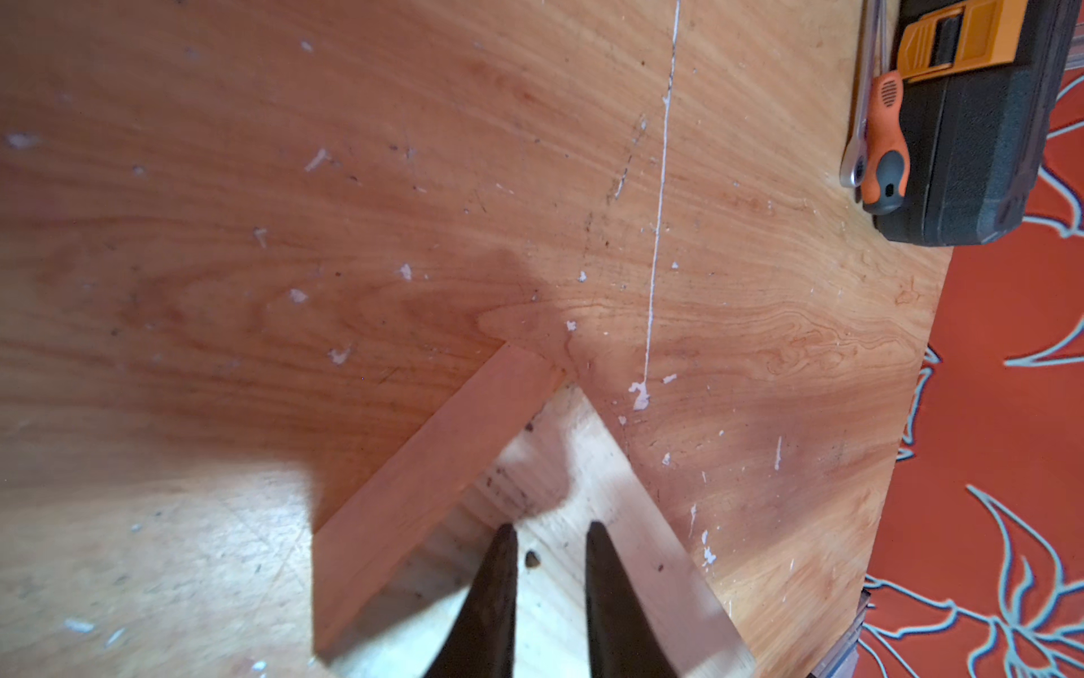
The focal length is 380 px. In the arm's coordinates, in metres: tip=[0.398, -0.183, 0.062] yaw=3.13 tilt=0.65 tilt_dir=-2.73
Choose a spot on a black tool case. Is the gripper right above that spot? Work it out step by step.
Black tool case: at (977, 116)
Spot straight below the gripper: (537, 530)
Gap right in the picture ≈ 0.333 m
Gap up in the picture ≈ 0.141 m
Picture right, in the arm's axes = (cos(yaw), sin(yaw)) = (cos(3.13), sin(3.13)) = (-1.000, 0.012)
Picture up, in the arm's axes = (-sin(yaw), cos(yaw)) = (-0.012, -1.000)
Move = gap right · picture right + gap up · picture up = 0.333 · (-1.000, 0.012) + 0.141 · (-0.012, -1.000) = (-0.335, -0.137) m
New position = tip + move = (0.398, -0.183) + (-0.335, -0.137) = (0.063, -0.320) m
Length of the move = √((-0.335)² + (-0.137)²) = 0.362 m
Lined up (within 0.02 m)? 0.362 ≥ 0.02, so no
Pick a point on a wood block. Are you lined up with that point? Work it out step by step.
Wood block: at (559, 481)
Spot straight below the gripper: (537, 530)
Gap right in the picture ≈ 0.007 m
Gap up in the picture ≈ 0.011 m
Picture right, in the arm's axes = (cos(yaw), sin(yaw)) = (cos(3.13), sin(3.13)) = (-1.000, 0.012)
Picture up, in the arm's axes = (-sin(yaw), cos(yaw)) = (-0.012, -1.000)
Move = gap right · picture right + gap up · picture up = 0.007 · (-1.000, 0.012) + 0.011 · (-0.012, -1.000) = (-0.007, -0.011) m
New position = tip + move = (0.398, -0.183) + (-0.007, -0.011) = (0.391, -0.194) m
Length of the move = √((-0.007)² + (-0.011)²) = 0.013 m
Lined up (within 0.02 m)? 0.013 < 0.02, so yes
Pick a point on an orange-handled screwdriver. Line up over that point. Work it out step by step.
Orange-handled screwdriver: at (890, 159)
Spot straight below the gripper: (537, 530)
Gap right in the picture ≈ 0.296 m
Gap up in the picture ≈ 0.117 m
Picture right, in the arm's axes = (cos(yaw), sin(yaw)) = (cos(3.13), sin(3.13)) = (-1.000, 0.012)
Picture up, in the arm's axes = (-sin(yaw), cos(yaw)) = (-0.012, -1.000)
Move = gap right · picture right + gap up · picture up = 0.296 · (-1.000, 0.012) + 0.117 · (-0.012, -1.000) = (-0.297, -0.113) m
New position = tip + move = (0.398, -0.183) + (-0.297, -0.113) = (0.101, -0.296) m
Length of the move = √((-0.297)² + (-0.113)²) = 0.318 m
Lined up before the move (within 0.02 m)? 0.318 ≥ 0.02, so no
